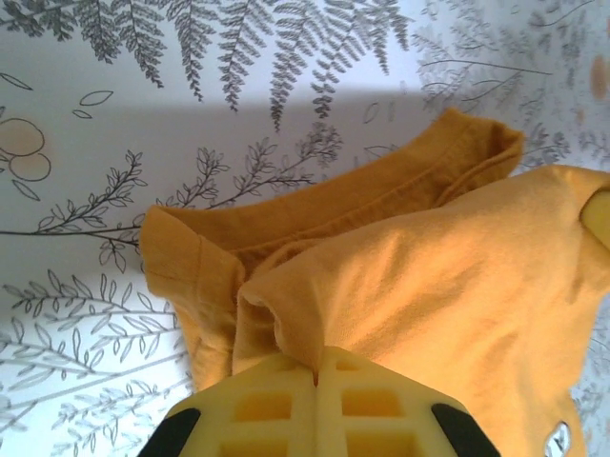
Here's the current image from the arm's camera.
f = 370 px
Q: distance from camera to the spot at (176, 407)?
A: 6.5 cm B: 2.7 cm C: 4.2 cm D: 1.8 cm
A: A
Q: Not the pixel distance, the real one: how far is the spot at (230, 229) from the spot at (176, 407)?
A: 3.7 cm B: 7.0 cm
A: B
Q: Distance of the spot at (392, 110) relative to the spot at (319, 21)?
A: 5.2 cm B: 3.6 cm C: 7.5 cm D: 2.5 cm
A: A
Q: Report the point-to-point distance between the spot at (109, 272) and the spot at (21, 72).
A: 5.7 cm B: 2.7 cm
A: A
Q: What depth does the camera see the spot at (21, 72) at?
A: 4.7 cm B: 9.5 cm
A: B
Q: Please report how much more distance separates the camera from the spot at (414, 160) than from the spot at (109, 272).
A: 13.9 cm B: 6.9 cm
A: B
